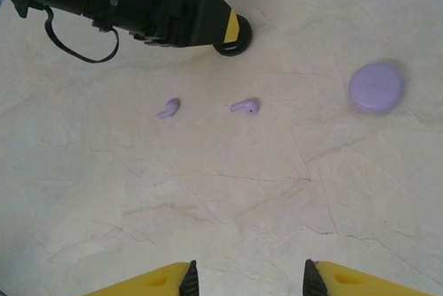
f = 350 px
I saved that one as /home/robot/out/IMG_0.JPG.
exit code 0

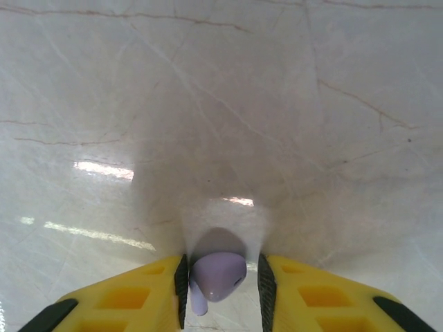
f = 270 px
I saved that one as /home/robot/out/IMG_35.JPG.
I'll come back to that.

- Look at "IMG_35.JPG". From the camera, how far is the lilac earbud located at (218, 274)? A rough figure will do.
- About 8 centimeters.
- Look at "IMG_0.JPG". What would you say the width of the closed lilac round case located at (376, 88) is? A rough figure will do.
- About 5 centimeters.
